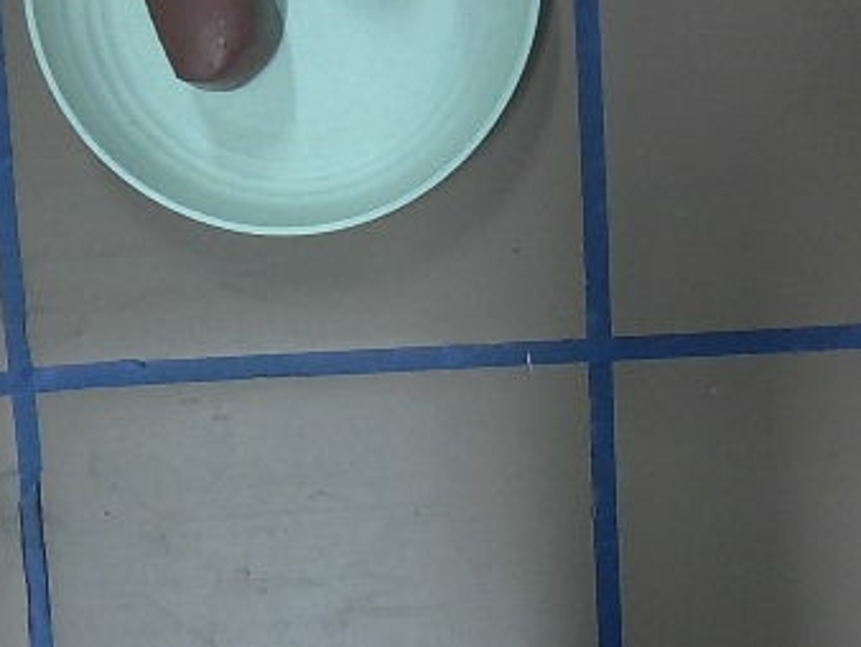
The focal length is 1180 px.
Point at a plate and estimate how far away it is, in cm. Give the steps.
Location: (383, 92)
Edges: (29, 22), (538, 22)
Size in pixels = 538 - 29 = 509 px
Physical size ≈ 19.7 cm
Depth = focal length * physical size / size in pixels = 1180 * 19.7 / 509 = 45.7 cm
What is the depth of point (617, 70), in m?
0.475
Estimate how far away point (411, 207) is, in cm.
48.3
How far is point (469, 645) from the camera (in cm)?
50.0
